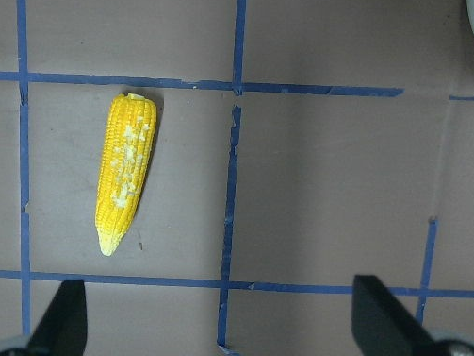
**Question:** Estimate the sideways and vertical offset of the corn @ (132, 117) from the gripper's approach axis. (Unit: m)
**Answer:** Shift 0.065 metres left and 0.038 metres up.

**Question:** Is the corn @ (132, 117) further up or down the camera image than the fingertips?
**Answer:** In the camera image, the corn @ (132, 117) appears further up.

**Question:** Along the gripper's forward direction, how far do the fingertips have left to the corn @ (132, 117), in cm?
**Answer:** 29.5 centimetres along the approach axis.

